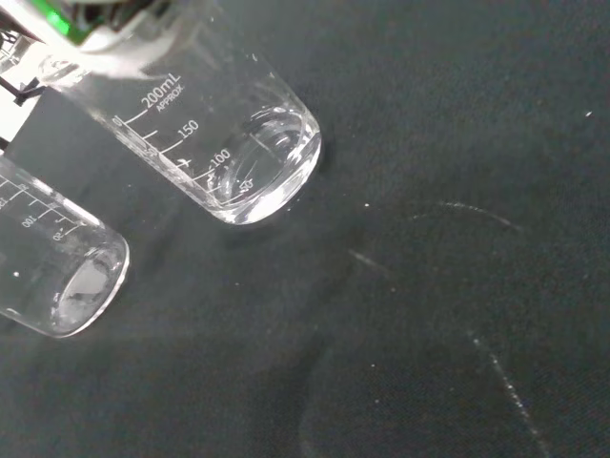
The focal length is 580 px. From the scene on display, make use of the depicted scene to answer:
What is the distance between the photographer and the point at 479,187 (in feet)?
0.619

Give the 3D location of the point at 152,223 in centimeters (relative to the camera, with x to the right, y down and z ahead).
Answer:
(-8.3, -0.3, 31.2)

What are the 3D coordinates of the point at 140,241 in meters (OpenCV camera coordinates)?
(-0.088, 0.007, 0.308)

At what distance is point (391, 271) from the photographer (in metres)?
0.191

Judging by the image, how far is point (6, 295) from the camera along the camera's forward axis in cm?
26.6

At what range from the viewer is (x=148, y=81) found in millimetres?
202

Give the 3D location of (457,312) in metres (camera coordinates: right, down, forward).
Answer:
(0.043, 0.024, 0.167)

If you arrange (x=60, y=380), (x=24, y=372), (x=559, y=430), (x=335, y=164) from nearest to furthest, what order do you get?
1. (x=559, y=430)
2. (x=335, y=164)
3. (x=60, y=380)
4. (x=24, y=372)

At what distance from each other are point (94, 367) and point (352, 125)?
0.158 m

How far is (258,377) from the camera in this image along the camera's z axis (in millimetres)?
200

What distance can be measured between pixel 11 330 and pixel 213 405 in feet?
0.632

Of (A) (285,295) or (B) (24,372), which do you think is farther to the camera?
(B) (24,372)

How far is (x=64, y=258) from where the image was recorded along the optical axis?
0.914 ft

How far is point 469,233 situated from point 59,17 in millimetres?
142

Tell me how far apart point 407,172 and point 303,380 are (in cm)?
8.3

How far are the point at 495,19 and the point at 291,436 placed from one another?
0.175m

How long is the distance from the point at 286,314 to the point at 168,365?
0.193 ft

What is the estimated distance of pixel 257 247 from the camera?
0.797 ft

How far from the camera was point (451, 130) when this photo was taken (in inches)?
8.35

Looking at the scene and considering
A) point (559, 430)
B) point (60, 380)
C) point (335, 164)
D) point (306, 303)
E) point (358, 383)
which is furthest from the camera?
point (60, 380)

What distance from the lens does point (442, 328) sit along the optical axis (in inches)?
6.57

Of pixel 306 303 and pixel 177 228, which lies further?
pixel 177 228

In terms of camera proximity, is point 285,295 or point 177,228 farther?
point 177,228
